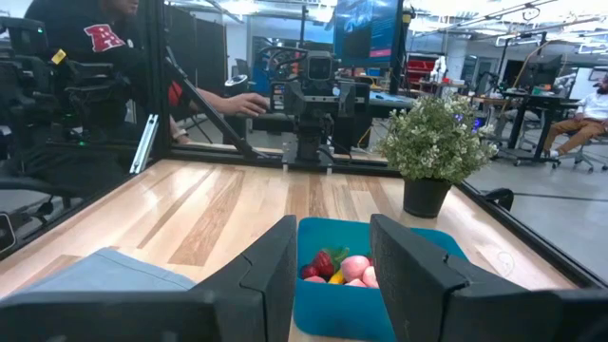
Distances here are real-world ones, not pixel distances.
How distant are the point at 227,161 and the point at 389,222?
28.22 inches

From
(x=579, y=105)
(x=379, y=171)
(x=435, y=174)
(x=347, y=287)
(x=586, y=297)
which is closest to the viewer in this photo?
(x=586, y=297)

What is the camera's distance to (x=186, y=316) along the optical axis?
35 mm

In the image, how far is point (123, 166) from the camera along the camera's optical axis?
78.1 cm

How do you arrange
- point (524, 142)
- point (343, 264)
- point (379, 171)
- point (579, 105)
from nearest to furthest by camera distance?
point (343, 264)
point (379, 171)
point (579, 105)
point (524, 142)

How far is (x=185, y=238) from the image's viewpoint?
439 millimetres

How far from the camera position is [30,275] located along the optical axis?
0.34 meters

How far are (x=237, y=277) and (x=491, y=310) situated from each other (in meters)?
0.04

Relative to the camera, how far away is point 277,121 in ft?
3.68

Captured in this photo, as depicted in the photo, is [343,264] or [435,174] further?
[435,174]

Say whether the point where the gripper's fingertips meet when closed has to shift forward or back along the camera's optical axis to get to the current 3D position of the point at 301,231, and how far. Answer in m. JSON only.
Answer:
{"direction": "forward", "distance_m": 0.265}

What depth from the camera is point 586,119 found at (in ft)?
13.73

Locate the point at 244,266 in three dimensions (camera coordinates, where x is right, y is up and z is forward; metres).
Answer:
(-0.013, -0.020, 0.067)

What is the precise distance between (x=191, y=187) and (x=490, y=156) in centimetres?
54.5

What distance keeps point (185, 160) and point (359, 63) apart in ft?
2.56

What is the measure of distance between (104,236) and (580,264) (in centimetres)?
66.9

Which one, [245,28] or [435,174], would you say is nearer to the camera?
[435,174]

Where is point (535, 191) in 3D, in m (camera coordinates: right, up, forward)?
(2.636, -0.207, 3.482)

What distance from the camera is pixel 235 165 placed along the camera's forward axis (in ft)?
2.51

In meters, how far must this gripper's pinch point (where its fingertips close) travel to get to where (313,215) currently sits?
0.44

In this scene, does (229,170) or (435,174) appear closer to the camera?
(435,174)

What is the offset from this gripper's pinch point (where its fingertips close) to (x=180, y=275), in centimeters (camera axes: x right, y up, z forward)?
(-15.7, -10.2, 25.2)

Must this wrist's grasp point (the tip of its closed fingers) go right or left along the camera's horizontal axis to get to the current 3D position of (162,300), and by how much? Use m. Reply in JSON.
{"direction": "left", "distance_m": 0.027}

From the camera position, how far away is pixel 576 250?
2.37 metres

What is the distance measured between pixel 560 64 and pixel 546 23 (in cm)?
62.4

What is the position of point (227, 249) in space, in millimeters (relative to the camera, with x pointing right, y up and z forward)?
(-107, -105, 425)

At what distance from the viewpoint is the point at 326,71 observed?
0.59 metres
